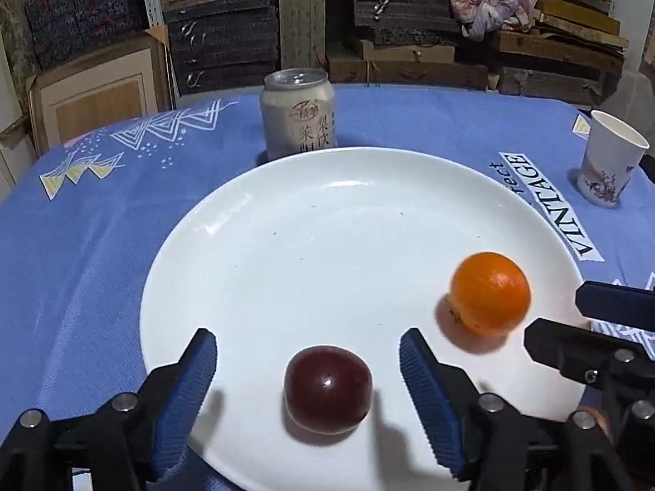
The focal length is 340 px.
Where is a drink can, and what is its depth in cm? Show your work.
Position in the image: (299, 113)
Edges: (261, 117), (335, 108)
Size in the image = sqrt((335 - 261)**2 + (117 - 108)**2) = 75 px
Real size ~ 6.1 cm
Depth = focal length * real size / size in the image = 340 * 6.1 / 75 = 27.7 cm
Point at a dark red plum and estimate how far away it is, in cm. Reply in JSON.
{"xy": [328, 398], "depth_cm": 11.9}
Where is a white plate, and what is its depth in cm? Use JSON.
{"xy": [339, 243], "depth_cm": 23.0}
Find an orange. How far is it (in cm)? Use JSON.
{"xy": [490, 291], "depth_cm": 14.6}
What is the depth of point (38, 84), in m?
0.91
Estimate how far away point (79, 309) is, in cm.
20.6
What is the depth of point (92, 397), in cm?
16.0
